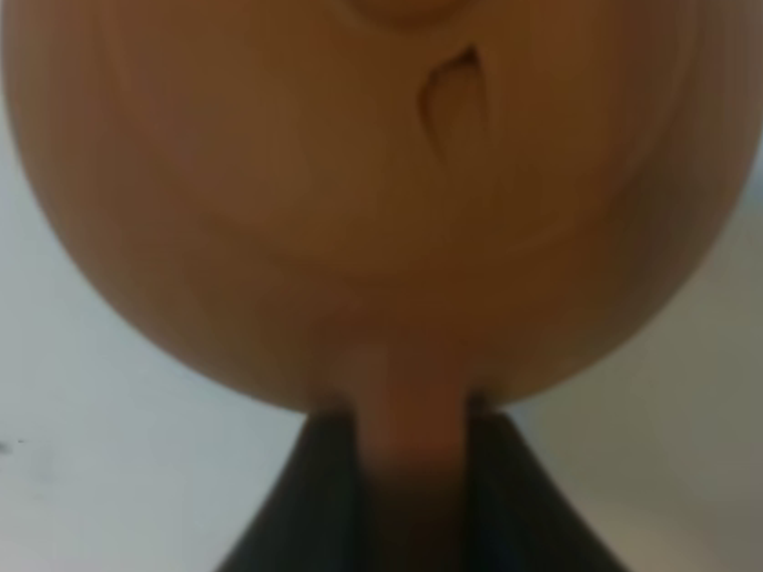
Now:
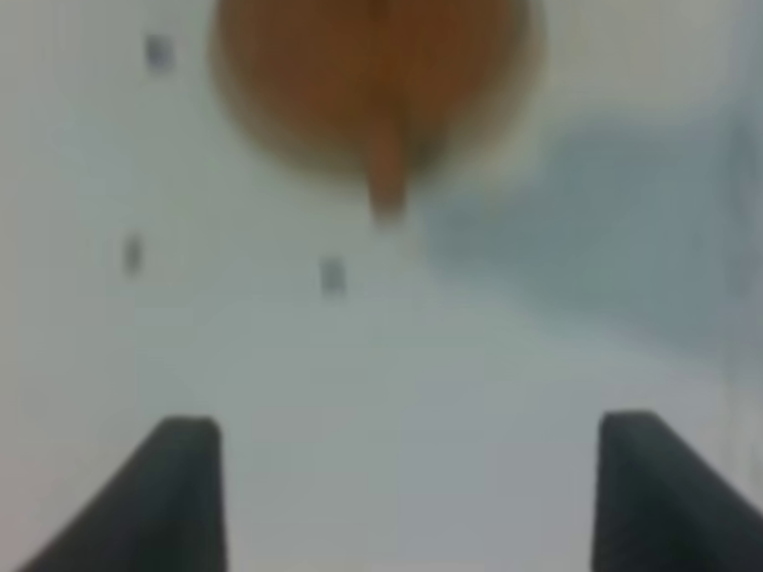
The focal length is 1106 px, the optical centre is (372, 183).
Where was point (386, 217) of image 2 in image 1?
out of view
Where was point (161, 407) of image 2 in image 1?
out of view
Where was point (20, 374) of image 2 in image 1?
out of view
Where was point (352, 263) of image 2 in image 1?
out of view
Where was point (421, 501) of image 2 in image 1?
out of view
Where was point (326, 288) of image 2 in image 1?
out of view
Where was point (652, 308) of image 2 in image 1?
out of view
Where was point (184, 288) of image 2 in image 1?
out of view
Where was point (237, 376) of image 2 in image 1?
out of view
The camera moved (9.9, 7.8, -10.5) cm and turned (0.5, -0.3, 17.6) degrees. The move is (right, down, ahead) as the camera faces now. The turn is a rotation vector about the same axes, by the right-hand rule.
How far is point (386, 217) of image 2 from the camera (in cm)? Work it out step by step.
Same point in image 1: out of view, so can't triangulate
Estimated depth ≈ 36.3 cm
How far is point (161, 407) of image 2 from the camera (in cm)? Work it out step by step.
Same point in image 1: out of view, so can't triangulate
Estimated depth ≈ 35.4 cm
